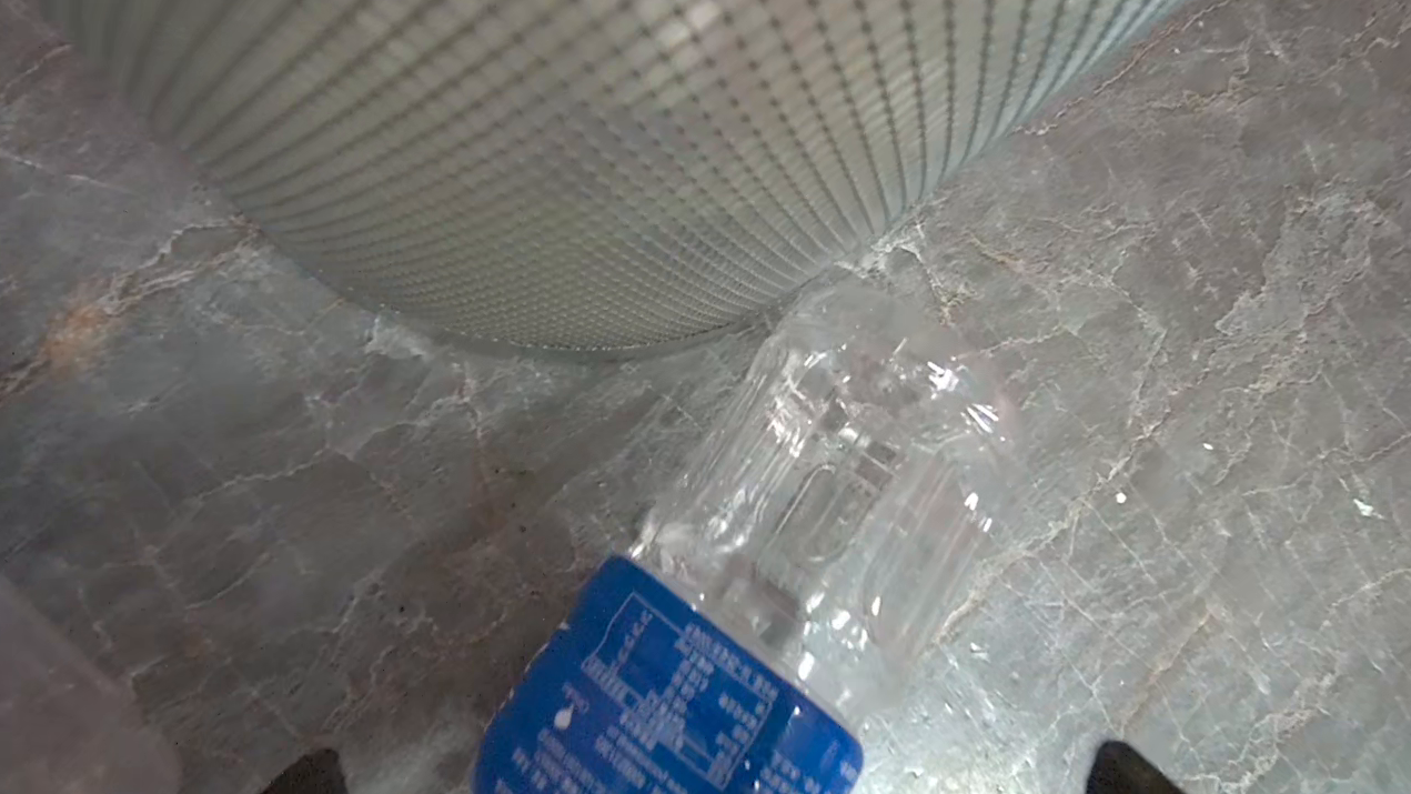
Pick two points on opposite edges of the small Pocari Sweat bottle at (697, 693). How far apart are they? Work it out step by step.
Real size ~ 5.9 cm
Edges: (567, 622), (856, 780)
Apparent size = sqrt((856 - 567)**2 + (780 - 622)**2) = 329 px
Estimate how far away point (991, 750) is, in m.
0.200
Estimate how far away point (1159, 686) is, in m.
0.216
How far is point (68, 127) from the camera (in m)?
0.179
